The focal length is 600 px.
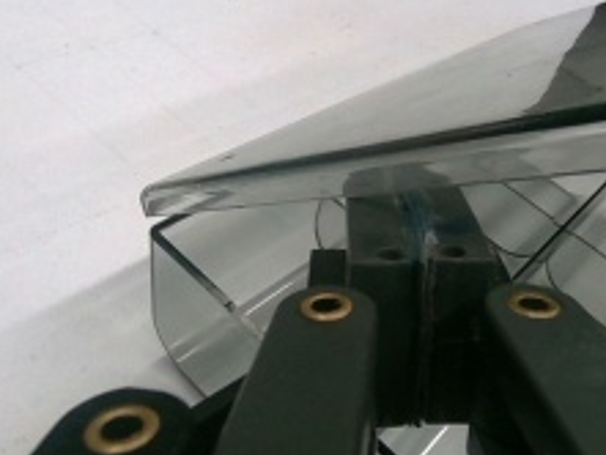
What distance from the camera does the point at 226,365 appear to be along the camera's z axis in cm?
14.5

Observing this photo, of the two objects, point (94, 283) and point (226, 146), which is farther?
point (226, 146)

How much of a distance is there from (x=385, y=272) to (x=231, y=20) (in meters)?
0.241

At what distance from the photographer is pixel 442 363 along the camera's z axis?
7.7 cm

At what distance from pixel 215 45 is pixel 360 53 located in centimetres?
7.1

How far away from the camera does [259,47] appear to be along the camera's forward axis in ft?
0.917

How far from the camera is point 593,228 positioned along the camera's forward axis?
0.237 meters

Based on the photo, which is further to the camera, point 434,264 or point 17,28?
point 17,28

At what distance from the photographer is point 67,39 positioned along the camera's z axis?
0.831 feet

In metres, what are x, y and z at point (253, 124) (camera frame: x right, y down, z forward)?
(-0.019, -0.040, 0.240)

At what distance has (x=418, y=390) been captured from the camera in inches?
3.04

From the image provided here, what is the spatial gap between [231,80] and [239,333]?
0.155 metres

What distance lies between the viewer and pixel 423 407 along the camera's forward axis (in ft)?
0.256

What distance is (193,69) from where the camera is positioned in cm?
25.7

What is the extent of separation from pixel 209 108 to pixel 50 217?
79 millimetres

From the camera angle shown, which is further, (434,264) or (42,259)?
(42,259)

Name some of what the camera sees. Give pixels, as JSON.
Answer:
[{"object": "lifted lid", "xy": [549, 97]}]

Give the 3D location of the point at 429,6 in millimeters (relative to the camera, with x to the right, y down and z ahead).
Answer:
(75, -130, 351)
